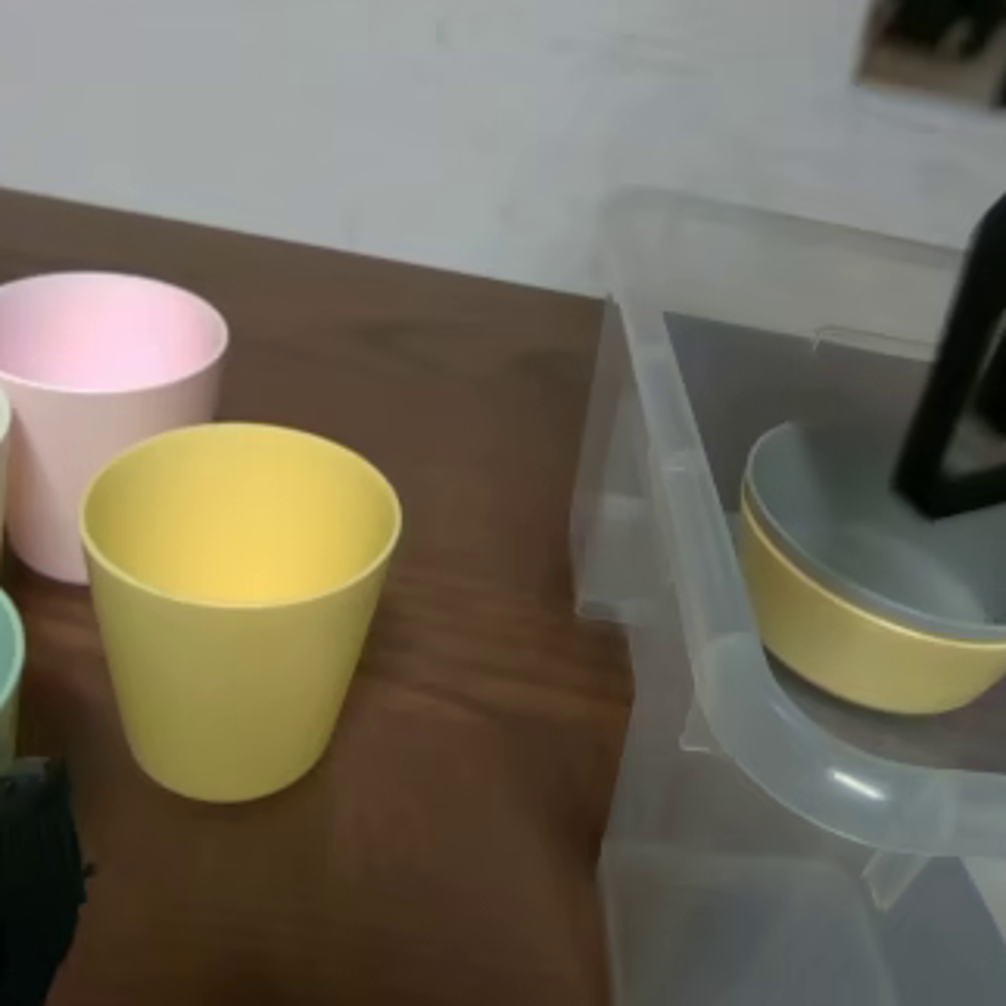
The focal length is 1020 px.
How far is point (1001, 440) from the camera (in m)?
0.246
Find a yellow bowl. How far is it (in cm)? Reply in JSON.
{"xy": [864, 658], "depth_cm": 32.6}
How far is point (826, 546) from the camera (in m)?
0.398
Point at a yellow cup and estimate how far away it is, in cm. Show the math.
Pixel: (241, 521)
Edges: (157, 780), (270, 427)
Size in pixels = sqrt((270 - 157)**2 + (780 - 427)**2) = 371 px
Real size ~ 10.0 cm
Depth = focal length * real size / size in pixels = 1020 * 10.0 / 371 = 27.5 cm
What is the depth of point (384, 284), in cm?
57.8
